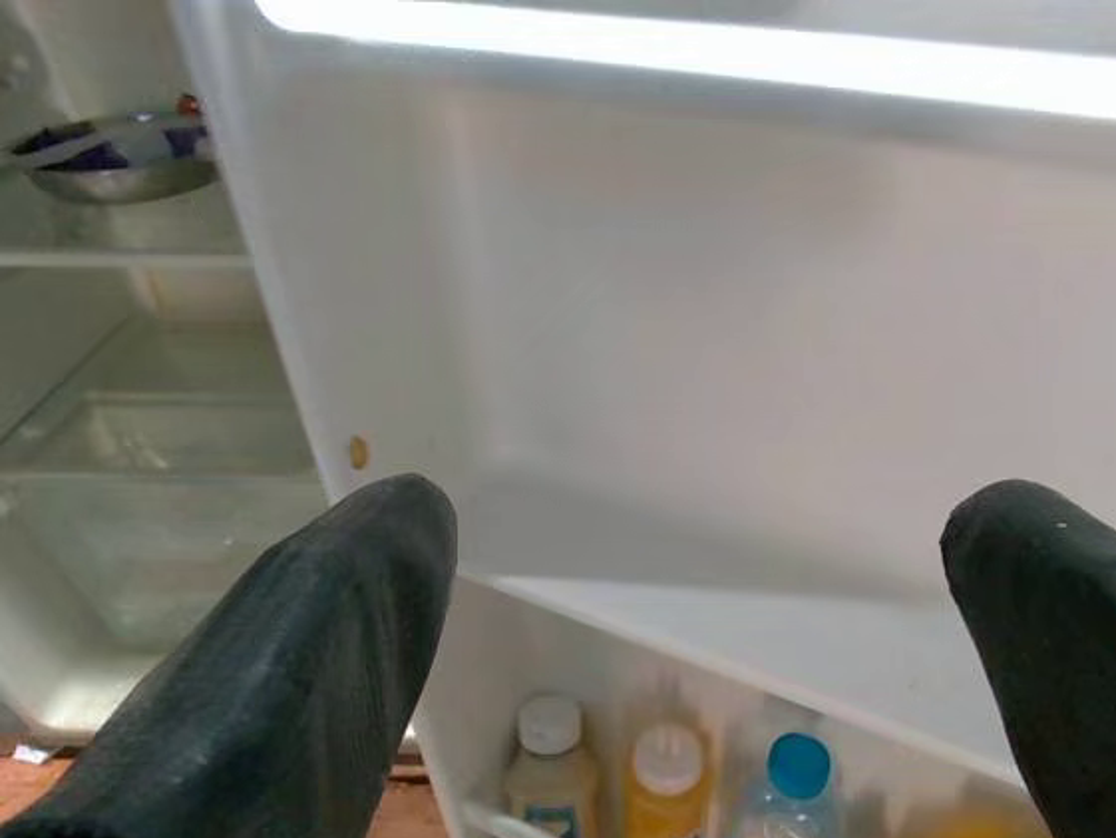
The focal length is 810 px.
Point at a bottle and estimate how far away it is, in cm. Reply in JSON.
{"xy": [665, 805], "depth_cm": 45.2}
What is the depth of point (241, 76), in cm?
22.0
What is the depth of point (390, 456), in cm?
34.5
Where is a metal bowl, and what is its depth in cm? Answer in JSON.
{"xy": [100, 178], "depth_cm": 55.7}
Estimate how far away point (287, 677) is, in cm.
6.1
